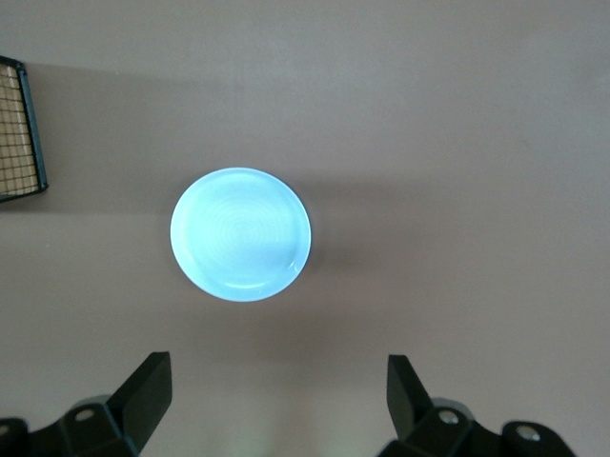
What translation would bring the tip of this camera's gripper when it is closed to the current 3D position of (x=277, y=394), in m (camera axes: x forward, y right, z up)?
(0.413, -0.036, -0.199)

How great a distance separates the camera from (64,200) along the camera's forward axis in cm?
48.5

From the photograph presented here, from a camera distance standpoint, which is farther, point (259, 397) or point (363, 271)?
point (259, 397)

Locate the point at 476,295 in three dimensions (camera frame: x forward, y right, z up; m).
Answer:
(0.540, 0.248, -0.097)

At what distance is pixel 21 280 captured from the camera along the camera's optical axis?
0.514m

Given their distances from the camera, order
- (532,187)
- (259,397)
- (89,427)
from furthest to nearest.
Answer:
(259,397) → (532,187) → (89,427)

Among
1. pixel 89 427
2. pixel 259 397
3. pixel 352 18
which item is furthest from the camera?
pixel 259 397

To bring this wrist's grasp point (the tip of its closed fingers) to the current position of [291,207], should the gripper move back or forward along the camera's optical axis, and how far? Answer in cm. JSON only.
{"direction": "forward", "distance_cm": 33.2}

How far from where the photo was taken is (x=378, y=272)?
52.5cm

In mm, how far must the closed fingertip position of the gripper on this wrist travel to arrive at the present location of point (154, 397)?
54

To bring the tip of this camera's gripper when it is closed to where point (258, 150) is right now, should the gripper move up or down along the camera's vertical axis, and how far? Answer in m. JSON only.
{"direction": "up", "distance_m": 0.162}

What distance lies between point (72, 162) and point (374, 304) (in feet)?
1.478

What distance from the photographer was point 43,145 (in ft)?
1.525

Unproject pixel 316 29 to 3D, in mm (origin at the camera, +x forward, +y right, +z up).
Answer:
(437, 11, 240)

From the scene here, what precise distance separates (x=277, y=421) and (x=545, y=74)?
62.6 cm

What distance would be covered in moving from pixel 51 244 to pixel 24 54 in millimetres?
238

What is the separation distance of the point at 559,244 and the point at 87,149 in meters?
0.656

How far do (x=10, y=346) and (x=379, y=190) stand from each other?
1.912 feet

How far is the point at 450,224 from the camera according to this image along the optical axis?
0.509m

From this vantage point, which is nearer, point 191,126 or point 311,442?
point 191,126

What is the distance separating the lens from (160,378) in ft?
0.460

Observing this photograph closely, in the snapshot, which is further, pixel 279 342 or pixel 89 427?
pixel 279 342

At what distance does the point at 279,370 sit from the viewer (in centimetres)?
56.5

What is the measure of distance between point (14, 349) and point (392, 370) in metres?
0.629

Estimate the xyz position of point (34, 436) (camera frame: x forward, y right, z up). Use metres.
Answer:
(0.104, -0.077, -0.059)

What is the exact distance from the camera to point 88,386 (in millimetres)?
563

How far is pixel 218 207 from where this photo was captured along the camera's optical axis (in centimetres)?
49.2
